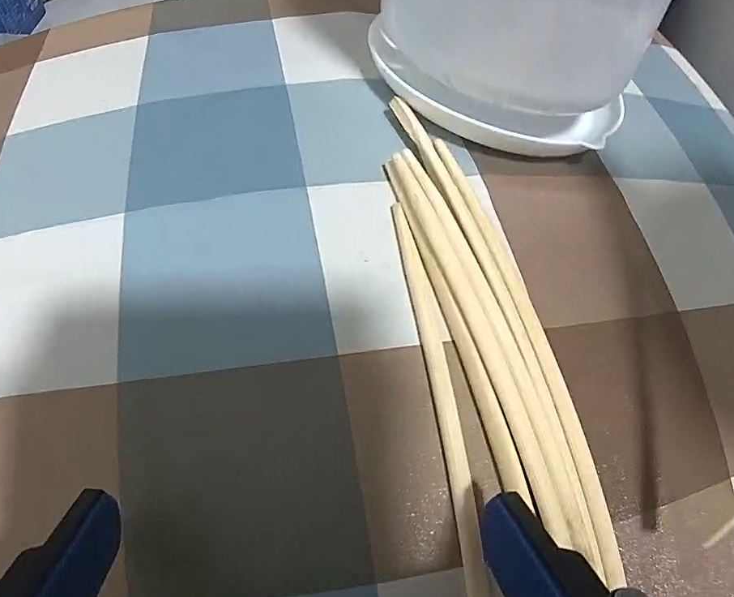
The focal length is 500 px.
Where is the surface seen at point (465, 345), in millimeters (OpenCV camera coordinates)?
(29, 13, 146)

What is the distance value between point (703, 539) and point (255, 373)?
159 millimetres

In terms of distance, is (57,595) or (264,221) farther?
(264,221)

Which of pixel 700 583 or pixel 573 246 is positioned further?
pixel 573 246

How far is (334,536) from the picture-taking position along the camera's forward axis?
11.7 centimetres

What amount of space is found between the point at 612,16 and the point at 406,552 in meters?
0.169

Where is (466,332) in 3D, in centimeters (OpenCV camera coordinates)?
(3.0, 1.0, 14.8)

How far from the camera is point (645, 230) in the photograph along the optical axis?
0.184 m

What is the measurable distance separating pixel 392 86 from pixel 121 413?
0.156m

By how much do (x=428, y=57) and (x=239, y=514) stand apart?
0.523ft

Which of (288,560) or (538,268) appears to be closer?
(288,560)

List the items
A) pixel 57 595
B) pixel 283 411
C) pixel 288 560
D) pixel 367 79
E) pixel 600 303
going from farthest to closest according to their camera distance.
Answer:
1. pixel 367 79
2. pixel 600 303
3. pixel 283 411
4. pixel 288 560
5. pixel 57 595

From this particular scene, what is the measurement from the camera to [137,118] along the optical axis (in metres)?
0.185

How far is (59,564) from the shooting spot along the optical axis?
0.068 m

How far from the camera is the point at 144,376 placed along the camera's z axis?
13.2 centimetres

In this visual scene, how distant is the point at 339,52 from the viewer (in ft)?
0.713

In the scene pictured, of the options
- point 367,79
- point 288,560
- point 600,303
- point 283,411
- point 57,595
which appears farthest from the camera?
point 367,79

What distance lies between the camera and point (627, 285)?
16.8 cm

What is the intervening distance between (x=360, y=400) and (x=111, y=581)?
8.5 cm

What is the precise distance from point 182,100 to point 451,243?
127 millimetres

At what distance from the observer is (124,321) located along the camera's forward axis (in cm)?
13.9

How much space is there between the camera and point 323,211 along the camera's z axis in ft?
0.549

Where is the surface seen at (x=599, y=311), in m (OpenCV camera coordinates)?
(0.081, 0.002, 0.161)
